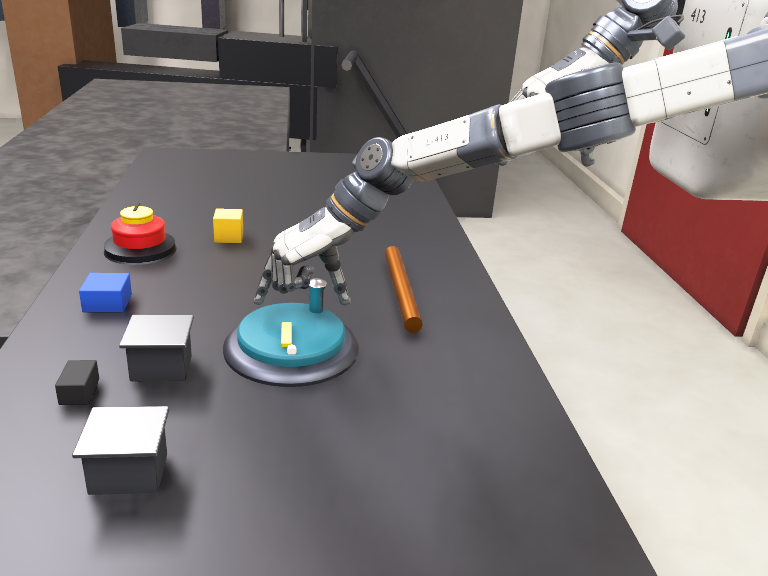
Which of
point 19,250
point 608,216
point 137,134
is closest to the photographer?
point 19,250

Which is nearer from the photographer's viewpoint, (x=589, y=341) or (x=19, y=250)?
(x=19, y=250)

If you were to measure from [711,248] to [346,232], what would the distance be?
8.691ft

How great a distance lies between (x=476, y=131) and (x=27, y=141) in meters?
1.485

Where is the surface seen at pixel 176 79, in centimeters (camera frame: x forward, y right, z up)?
(353.3, -106.8, 107.3)

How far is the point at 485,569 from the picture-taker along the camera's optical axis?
649mm

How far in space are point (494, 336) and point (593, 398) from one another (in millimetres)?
1528

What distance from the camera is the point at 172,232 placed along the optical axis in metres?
1.308

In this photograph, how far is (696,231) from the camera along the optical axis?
3164 mm

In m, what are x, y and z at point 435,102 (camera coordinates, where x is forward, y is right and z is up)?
(3.614, 0.271, 0.977)

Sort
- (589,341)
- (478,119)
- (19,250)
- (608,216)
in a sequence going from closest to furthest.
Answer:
(478,119)
(19,250)
(589,341)
(608,216)

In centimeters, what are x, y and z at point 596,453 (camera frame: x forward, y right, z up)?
(215.4, 66.7, -51.9)

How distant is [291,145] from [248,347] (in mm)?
4299

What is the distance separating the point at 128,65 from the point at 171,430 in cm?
337.3

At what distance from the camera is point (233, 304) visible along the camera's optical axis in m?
1.074

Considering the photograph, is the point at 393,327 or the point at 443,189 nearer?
the point at 393,327

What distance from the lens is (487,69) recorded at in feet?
11.698

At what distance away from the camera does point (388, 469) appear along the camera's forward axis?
2.503ft

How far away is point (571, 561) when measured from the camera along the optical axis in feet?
2.180

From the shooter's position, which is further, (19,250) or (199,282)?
(19,250)

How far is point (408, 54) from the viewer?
3.486 meters

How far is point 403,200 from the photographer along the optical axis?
155.2 cm

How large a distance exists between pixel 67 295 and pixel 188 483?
1.591ft
